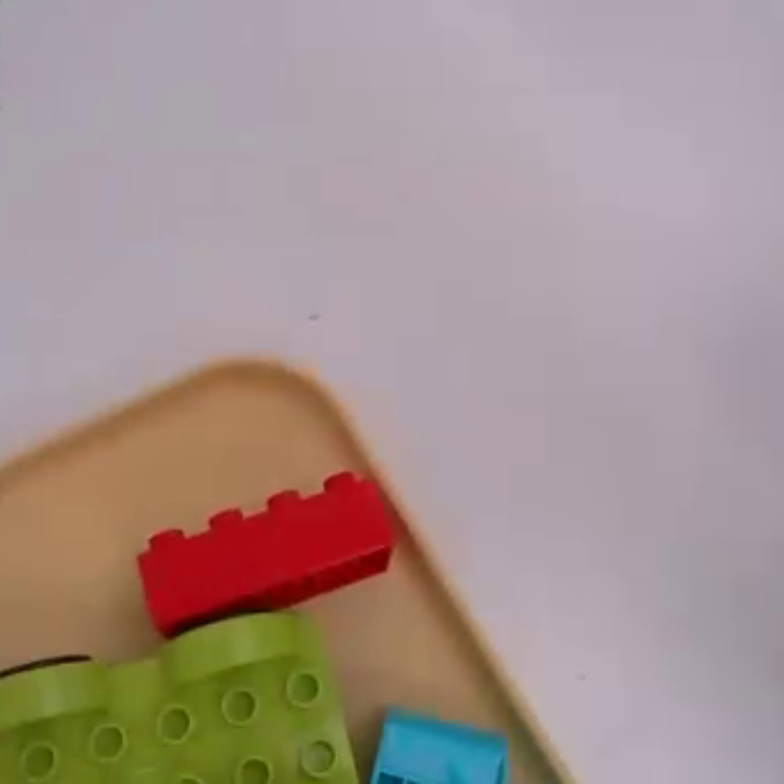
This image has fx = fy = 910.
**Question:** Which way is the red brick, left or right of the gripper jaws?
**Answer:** Left

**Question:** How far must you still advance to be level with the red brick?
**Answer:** Around 113 mm

